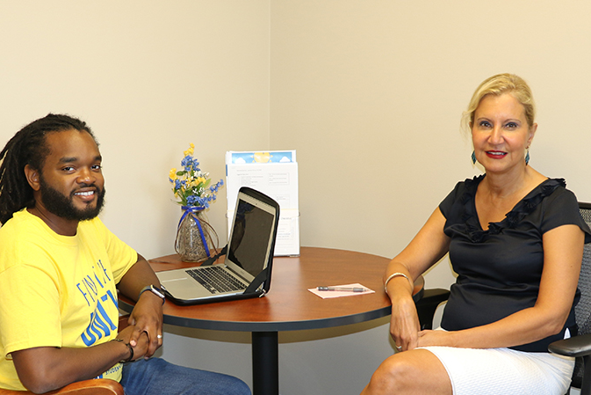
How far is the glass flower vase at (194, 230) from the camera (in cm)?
253.1
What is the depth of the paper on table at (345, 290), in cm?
210.2
